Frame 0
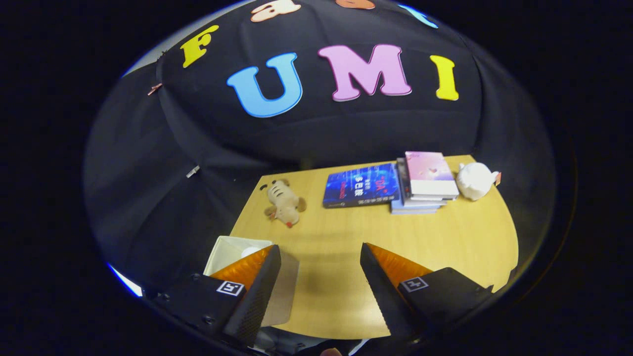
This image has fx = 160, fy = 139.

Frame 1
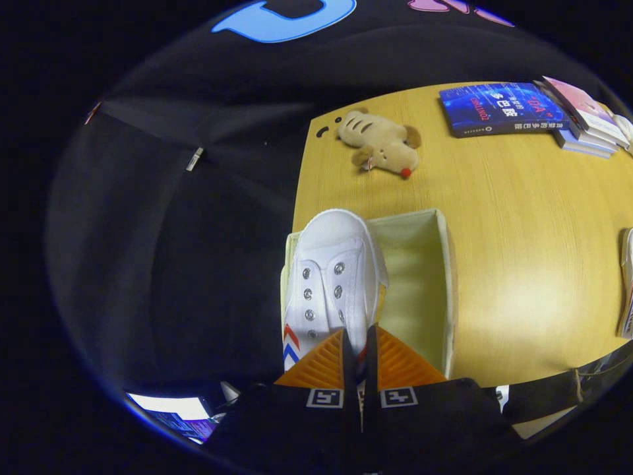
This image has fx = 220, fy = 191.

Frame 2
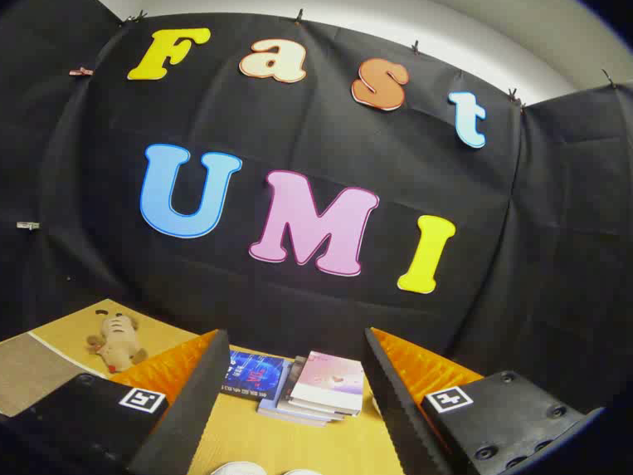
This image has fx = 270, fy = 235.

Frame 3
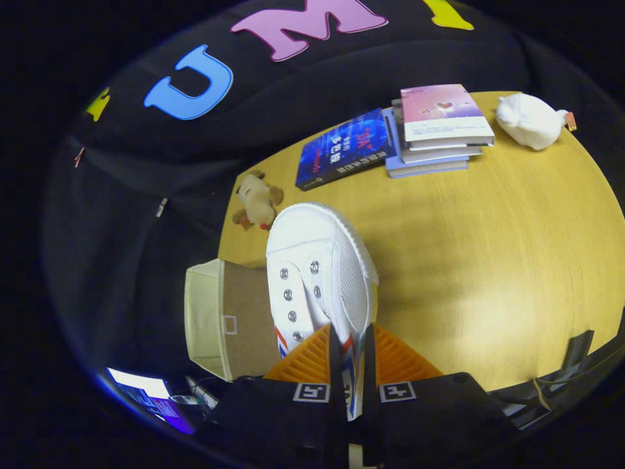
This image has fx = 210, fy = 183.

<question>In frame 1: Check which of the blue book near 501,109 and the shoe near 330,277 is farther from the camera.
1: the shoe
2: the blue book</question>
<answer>2</answer>
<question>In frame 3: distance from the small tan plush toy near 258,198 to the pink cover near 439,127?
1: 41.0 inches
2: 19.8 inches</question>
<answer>2</answer>
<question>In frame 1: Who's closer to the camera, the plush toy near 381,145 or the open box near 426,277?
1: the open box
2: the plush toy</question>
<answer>1</answer>
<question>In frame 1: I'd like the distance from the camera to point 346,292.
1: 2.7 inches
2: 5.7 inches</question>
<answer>2</answer>
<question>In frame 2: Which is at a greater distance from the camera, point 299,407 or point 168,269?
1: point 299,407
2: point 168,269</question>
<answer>2</answer>
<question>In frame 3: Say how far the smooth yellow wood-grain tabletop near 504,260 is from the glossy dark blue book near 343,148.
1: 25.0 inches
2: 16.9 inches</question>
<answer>2</answer>
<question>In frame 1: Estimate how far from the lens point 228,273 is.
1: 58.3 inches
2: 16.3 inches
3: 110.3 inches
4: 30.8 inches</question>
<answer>4</answer>
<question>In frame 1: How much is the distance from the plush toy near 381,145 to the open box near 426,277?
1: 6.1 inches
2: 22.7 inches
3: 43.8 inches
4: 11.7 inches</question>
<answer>4</answer>
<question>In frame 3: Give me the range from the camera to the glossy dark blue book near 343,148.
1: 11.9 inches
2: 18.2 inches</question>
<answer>2</answer>
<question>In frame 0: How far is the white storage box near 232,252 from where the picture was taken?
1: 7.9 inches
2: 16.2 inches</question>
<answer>2</answer>
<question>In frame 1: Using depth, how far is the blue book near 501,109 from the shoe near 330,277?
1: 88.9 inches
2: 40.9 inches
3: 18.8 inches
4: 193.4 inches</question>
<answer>3</answer>
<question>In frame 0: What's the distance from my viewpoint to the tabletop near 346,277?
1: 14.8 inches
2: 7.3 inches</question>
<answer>1</answer>
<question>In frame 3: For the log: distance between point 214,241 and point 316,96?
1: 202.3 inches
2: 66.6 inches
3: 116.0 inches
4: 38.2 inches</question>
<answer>4</answer>
